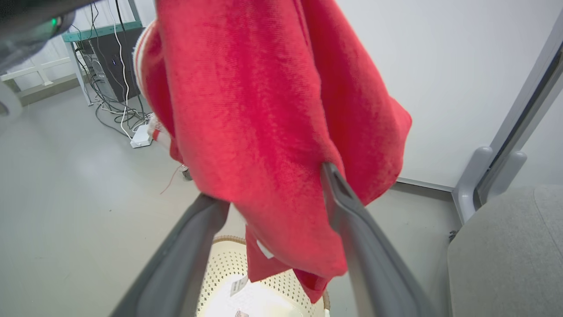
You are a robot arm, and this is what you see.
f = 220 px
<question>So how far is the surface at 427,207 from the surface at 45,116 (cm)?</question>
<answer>Around 253.5 cm.</answer>
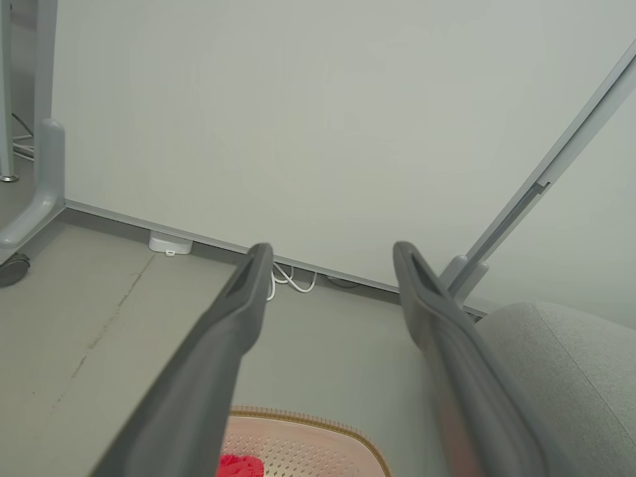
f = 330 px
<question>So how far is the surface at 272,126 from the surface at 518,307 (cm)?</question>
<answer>Around 59.4 cm.</answer>
